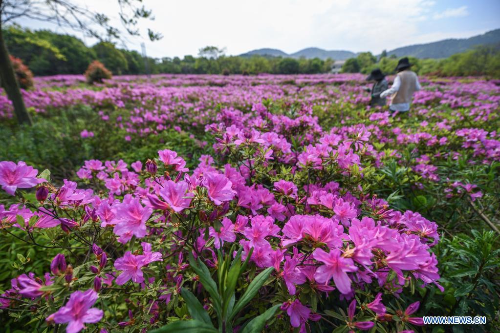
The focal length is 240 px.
For my lab report, what is the width of the person wearing wide-brimmed hat @ 402,87?
Answer:
0.45 m
how far away is the person wearing wide-brimmed hat @ 402,87 from the camera in this shot
Answer:
4.01 m
